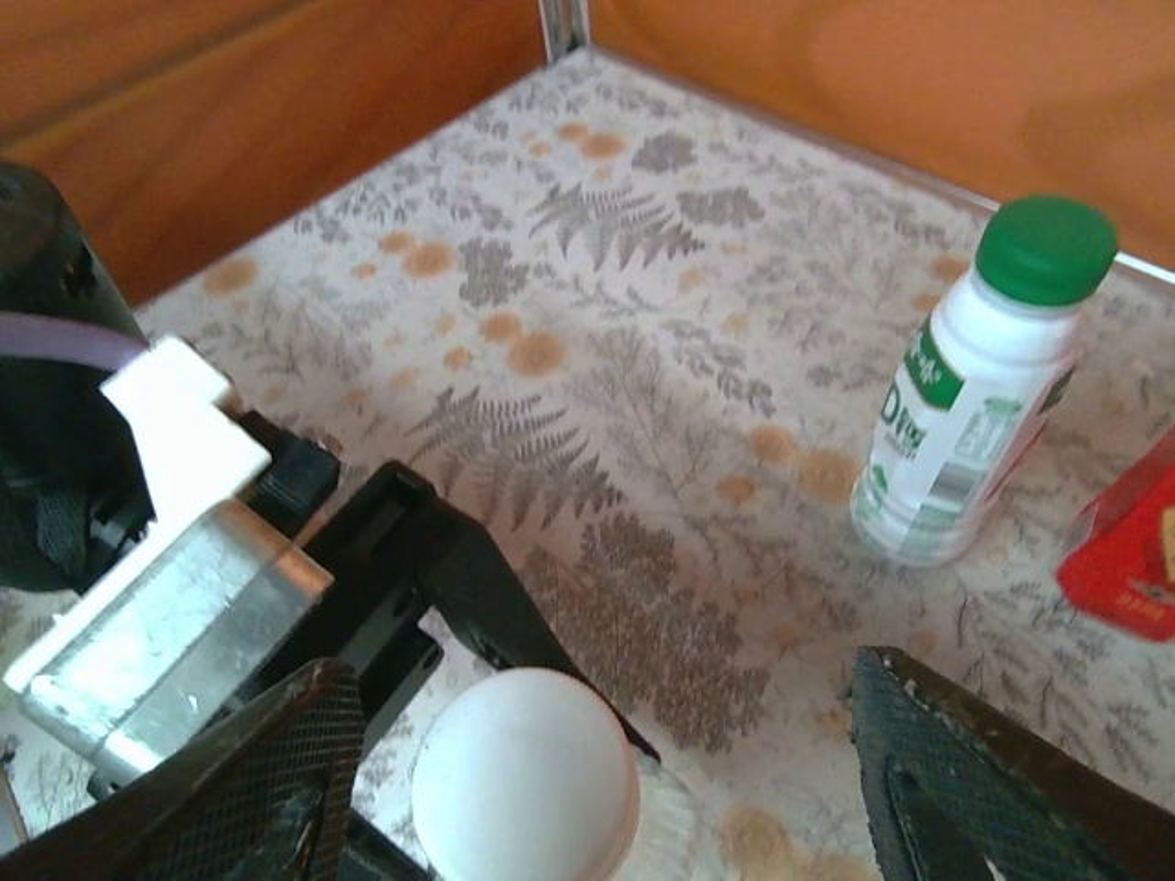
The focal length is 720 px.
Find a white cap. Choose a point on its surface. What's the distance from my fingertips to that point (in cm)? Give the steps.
Where the fingertips would meet: at (605, 686), depth ≈ 9.6 cm
White cap: at (524, 779), depth ≈ 11.9 cm
Forward = object depth − fingertip depth = 11.9 − 9.6 = 2.3 cm
Right of the fingertips ≈ -1.3 cm
Down from the fingertips ≈ 2.3 cm
Total distance = √(forward² + right² + down²) = √(2.3² + (-1.3)² + 2.3²) = 3.5 cm
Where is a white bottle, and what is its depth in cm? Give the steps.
Pixel: (984, 371)
Edges: (916, 337), (1047, 416)
Span in pixels = √((1047 − 916)² + (416 − 337)²) = 153 px
Physical span ≈ 5.9 cm
Distance from the camera = focal length × physical span ÷ span in pixels = 720 × 5.9 ÷ 153 = 27.8 cm
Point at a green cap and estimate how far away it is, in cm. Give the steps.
Pixel: (1047, 252)
Edges: (988, 226), (1104, 276)
Span in pixels = √((1104 − 988)² + (276 − 226)²) = 126 px
Physical span ≈ 3.9 cm
Distance from the camera = focal length × physical span ÷ span in pixels = 720 × 3.9 ÷ 126 = 22.3 cm
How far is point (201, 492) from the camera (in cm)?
12.0
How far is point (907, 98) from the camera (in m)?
0.571
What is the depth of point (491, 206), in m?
0.612
